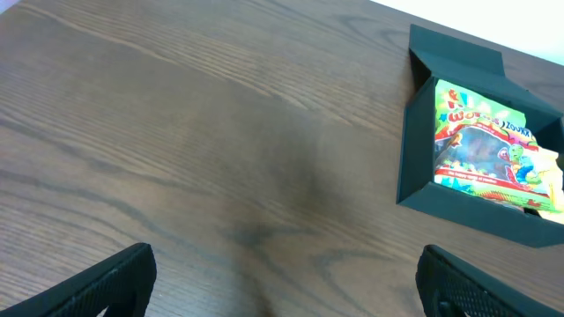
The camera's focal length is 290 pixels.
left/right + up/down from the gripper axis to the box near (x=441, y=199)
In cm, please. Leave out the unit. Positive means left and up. -19.3, -12.6
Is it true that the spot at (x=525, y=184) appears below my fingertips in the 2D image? no
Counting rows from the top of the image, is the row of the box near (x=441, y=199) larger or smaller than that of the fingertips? smaller
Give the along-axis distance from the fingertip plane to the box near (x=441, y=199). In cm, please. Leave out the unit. 22.1
